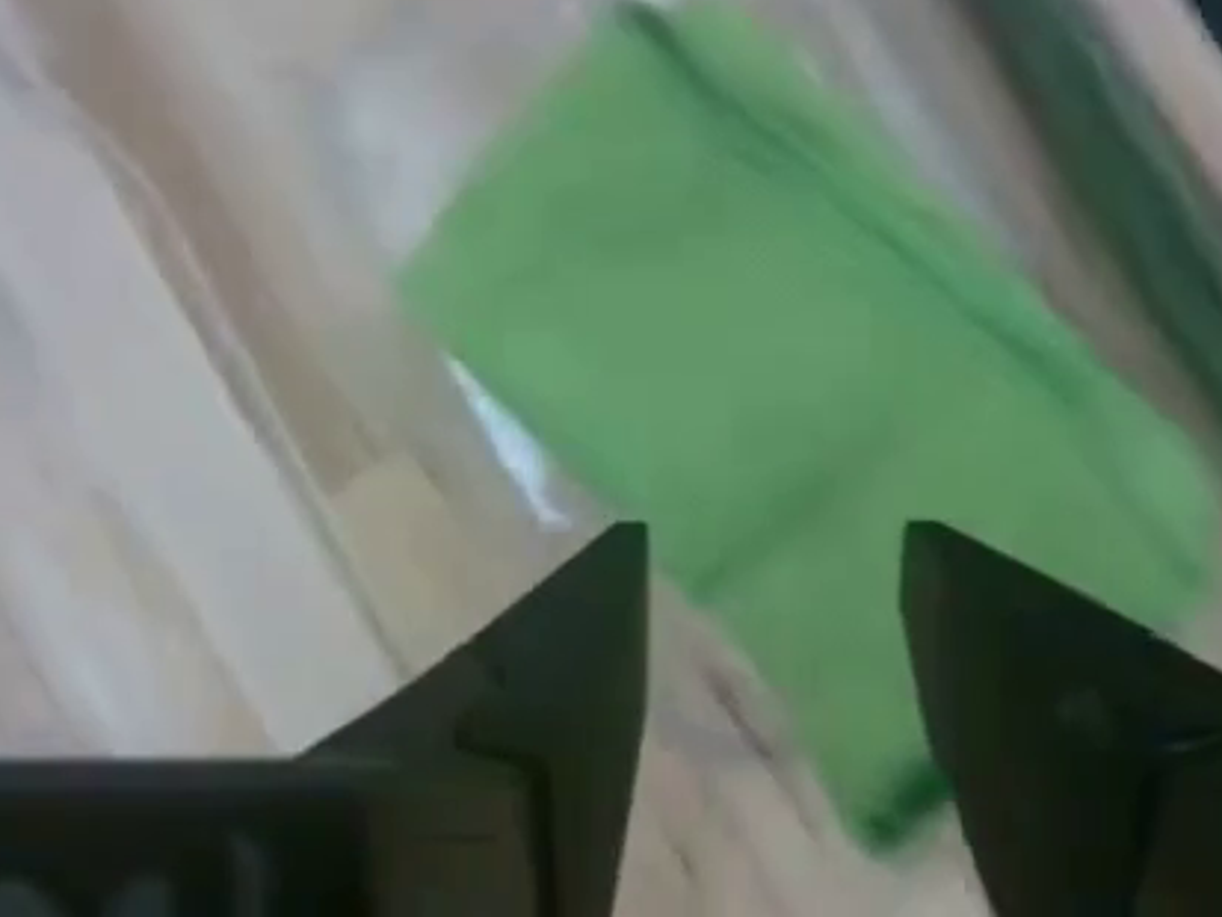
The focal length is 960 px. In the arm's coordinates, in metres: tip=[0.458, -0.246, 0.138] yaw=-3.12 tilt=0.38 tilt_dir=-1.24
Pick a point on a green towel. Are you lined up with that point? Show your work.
Green towel: pixel (761, 341)
Where the gripper would land: (791, 463)
Gap right in the picture ≈ -0.007 m
Gap up in the picture ≈ 0.031 m
Picture right, in the arm's axes = (cos(yaw), sin(yaw)) = (cos(-3.12), sin(-3.12)) = (-1.000, -0.022)
Picture up, in the arm's axes = (-sin(yaw), cos(yaw)) = (0.022, -1.000)
Move = gap right × picture right + gap up × picture up = -0.007 × (-1.000, -0.022) + 0.031 × (0.022, -1.000) = (0.008, -0.031) m
New position = tip + move = (0.458, -0.246) + (0.008, -0.031) = (0.466, -0.277) m
Length of the move = √(0.008² + (-0.031)²) = 0.032 m
Lined up (within 0.02 m)? 0.032 ≥ 0.02, so no
